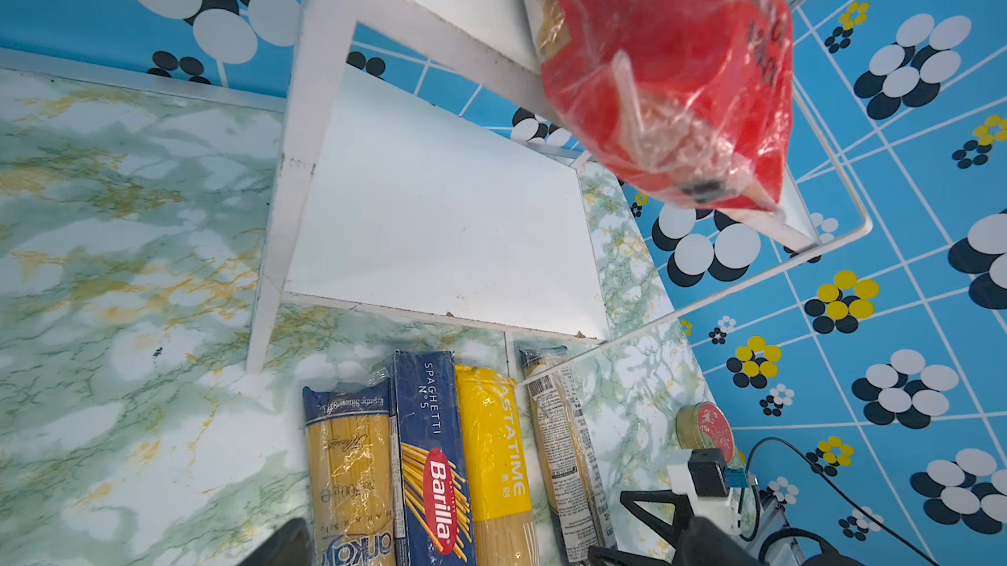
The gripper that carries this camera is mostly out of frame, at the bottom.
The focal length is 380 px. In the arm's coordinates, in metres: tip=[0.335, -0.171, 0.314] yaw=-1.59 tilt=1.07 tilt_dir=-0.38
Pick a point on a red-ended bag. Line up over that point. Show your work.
Red-ended bag: at (668, 77)
Spot straight below the gripper: (298, 540)
Gap right in the image: about 0.001 m
Gap up in the image: about 0.081 m
Image right, in the arm's axes = (cos(yaw), sin(yaw)) = (cos(-1.59), sin(-1.59)) = (-0.019, -1.000)
Image up, in the arm's axes = (-sin(yaw), cos(yaw)) = (1.000, -0.019)
Move = gap right * image right + gap up * image up = 0.001 * (-0.019, -1.000) + 0.081 * (1.000, -0.019) = (0.081, -0.003) m
Target = tip + move = (0.335, -0.171) + (0.081, -0.003) = (0.416, -0.174) m
Length of the move = sqrt(0.081^2 + (-0.003)^2) = 0.081 m
Lined up already (within 0.02 m)? 0.081 >= 0.02, so no
